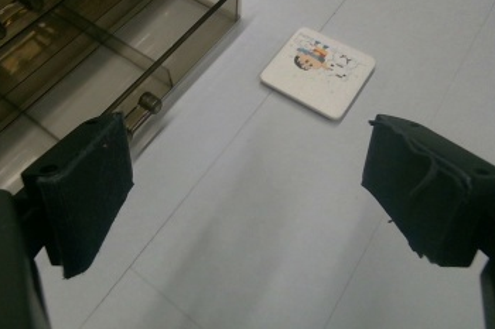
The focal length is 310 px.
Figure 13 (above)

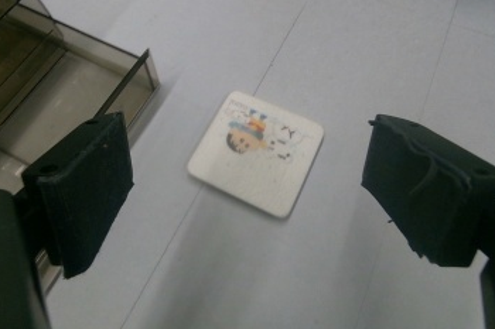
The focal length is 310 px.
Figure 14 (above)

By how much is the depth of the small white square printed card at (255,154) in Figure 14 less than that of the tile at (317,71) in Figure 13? 35 mm
